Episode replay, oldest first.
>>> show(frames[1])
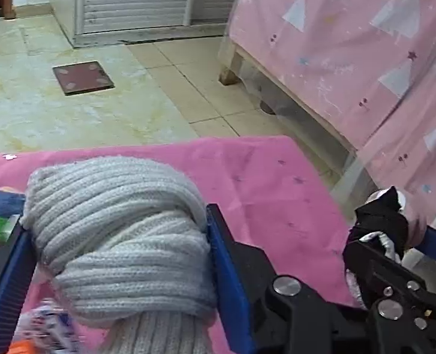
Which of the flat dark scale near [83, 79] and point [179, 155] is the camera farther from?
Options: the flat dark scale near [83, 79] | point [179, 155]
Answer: the flat dark scale near [83, 79]
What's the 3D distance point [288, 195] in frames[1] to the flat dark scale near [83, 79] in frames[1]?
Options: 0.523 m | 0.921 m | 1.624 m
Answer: 1.624 m
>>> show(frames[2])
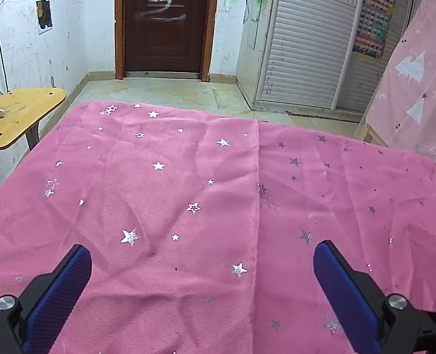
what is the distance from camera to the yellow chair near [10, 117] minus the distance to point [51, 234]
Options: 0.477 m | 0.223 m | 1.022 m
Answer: 0.477 m
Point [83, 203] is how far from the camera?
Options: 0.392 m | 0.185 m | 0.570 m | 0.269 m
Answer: 0.185 m
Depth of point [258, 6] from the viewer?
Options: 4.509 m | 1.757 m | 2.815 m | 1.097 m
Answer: 1.757 m
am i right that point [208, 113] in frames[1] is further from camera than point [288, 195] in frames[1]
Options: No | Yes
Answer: Yes
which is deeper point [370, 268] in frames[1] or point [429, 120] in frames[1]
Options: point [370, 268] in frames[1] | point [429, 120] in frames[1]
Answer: point [429, 120] in frames[1]
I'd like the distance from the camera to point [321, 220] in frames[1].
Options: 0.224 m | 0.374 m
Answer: 0.374 m
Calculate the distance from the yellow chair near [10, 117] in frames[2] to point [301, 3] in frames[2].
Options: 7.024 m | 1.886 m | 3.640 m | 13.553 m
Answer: 1.886 m
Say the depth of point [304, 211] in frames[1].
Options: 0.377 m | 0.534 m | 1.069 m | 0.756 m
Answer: 0.377 m
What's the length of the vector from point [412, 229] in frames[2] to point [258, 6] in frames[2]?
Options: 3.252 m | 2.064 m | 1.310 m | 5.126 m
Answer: 2.064 m
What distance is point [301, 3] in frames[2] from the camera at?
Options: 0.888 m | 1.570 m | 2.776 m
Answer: 1.570 m
